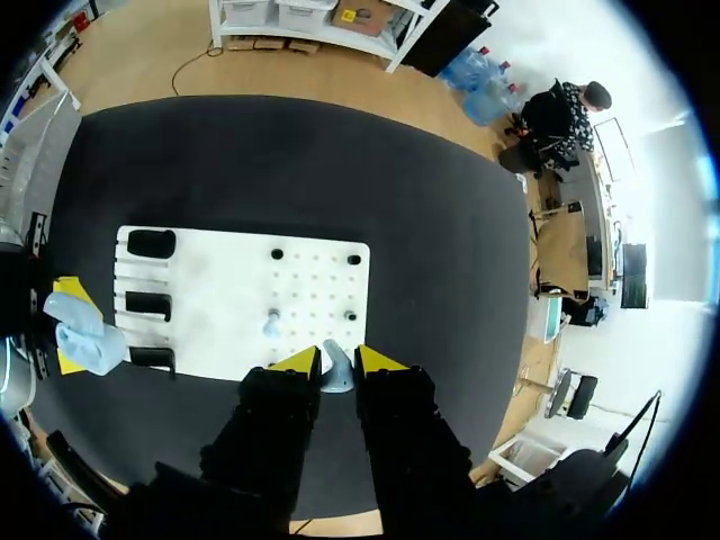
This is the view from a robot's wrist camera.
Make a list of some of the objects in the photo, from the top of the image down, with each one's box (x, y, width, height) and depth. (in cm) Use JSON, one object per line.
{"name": "blue water bottle", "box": [464, 79, 57, 47], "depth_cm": 117.0}
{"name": "black trash can", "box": [498, 140, 41, 34], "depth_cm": 126.7}
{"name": "white pegboard", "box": [114, 226, 256, 154], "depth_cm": 22.0}

